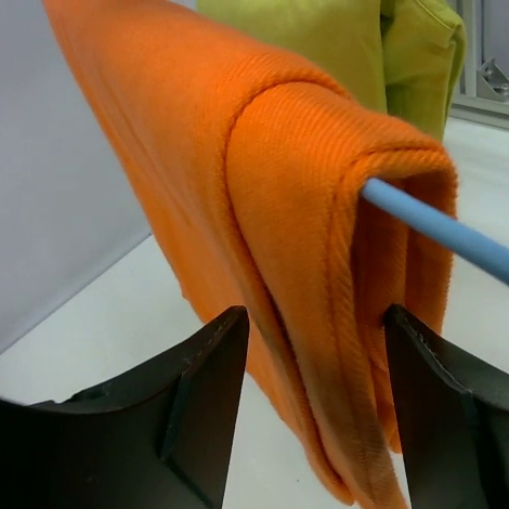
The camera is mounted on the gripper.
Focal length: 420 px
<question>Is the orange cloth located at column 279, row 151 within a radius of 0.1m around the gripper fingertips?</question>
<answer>yes</answer>
